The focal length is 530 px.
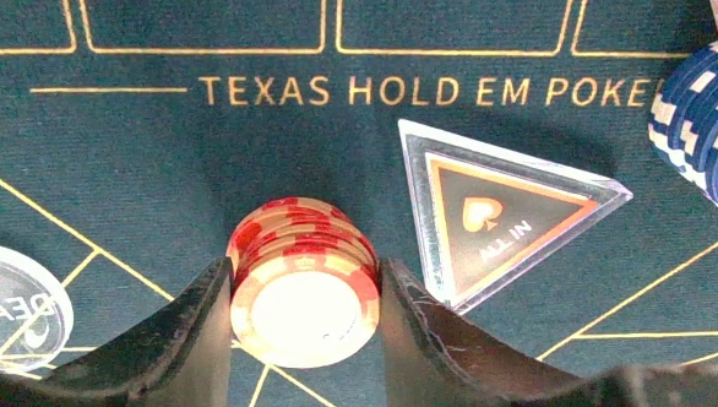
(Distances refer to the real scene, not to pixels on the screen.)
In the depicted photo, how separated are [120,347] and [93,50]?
0.274 feet

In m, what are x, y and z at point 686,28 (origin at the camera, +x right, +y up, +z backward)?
(0.087, 0.047, -0.146)

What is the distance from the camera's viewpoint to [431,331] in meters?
0.092

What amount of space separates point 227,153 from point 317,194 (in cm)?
2.9

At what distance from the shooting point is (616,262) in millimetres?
184

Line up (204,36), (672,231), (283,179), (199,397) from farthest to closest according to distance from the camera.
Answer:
(672,231), (283,179), (204,36), (199,397)

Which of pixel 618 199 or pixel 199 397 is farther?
pixel 618 199

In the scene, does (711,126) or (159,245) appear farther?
(159,245)

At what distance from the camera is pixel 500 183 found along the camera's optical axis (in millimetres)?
151

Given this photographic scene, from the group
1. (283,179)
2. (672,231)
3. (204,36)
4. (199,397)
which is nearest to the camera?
(199,397)

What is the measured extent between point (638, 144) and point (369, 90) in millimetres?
83

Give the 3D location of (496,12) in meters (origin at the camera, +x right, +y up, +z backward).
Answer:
(0.035, 0.049, -0.138)

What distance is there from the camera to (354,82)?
142mm

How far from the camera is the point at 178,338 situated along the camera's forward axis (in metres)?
0.085

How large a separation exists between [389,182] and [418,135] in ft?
0.067

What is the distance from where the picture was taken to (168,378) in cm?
6.6

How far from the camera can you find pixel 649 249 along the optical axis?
0.598ft

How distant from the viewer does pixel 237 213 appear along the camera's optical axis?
15.7 centimetres

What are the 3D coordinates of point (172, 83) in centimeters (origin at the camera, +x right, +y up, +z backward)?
(-5.0, 3.2, -13.6)

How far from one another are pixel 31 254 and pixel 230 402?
9.6 centimetres

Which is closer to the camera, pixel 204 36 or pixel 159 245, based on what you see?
pixel 204 36

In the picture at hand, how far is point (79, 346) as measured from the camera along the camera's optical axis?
0.573ft

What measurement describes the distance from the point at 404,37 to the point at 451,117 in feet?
0.087
